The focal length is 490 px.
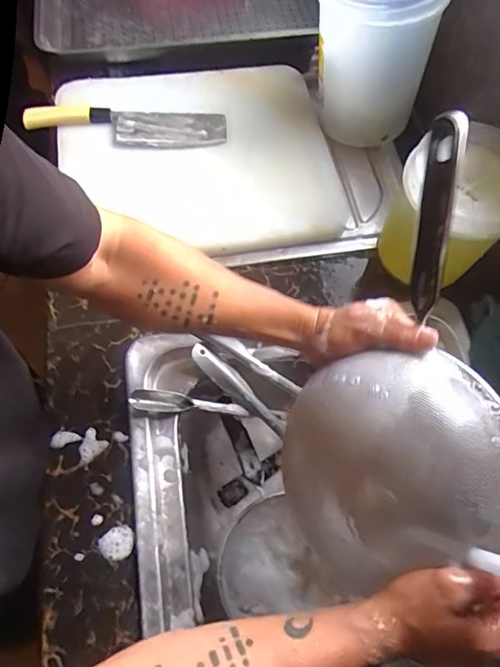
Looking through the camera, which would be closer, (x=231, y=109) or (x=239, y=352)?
(x=239, y=352)

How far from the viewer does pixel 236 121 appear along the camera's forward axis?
0.748m

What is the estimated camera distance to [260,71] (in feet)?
2.640

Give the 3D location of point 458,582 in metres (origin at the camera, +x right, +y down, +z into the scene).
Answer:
(0.150, 0.179, 0.351)

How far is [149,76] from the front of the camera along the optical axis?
79.2 cm

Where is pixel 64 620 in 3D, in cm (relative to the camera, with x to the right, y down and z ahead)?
(-18.7, 28.9, 49.2)

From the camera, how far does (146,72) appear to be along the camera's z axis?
79.9 cm

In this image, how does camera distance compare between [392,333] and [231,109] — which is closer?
[392,333]

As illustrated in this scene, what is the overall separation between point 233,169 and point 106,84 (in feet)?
0.853

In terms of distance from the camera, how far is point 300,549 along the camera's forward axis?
670 millimetres

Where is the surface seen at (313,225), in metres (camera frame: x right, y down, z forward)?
(0.090, -0.154, 0.696)

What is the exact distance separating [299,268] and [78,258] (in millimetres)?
346

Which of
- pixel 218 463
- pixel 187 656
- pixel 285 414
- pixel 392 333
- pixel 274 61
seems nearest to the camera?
pixel 187 656

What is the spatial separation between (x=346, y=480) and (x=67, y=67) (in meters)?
0.753

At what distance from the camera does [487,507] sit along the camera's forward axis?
1.173ft

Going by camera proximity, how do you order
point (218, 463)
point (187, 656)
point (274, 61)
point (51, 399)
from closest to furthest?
point (187, 656), point (51, 399), point (218, 463), point (274, 61)

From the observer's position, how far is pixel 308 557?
66.9 centimetres

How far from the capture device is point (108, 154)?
0.732 metres

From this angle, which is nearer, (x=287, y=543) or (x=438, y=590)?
(x=438, y=590)

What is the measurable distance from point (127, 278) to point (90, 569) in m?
0.307

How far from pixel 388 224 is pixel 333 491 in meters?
0.416

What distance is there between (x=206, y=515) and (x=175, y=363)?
23.3cm

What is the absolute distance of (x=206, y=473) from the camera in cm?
71.2
